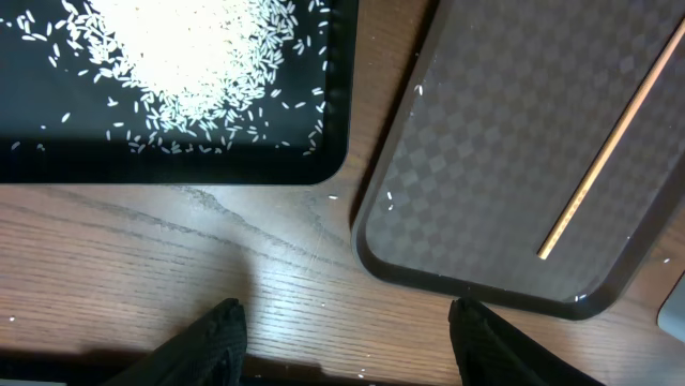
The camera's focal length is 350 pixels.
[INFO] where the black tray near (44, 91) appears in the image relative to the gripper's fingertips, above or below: above
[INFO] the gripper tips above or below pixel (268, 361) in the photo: above
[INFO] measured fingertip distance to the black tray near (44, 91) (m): 0.229
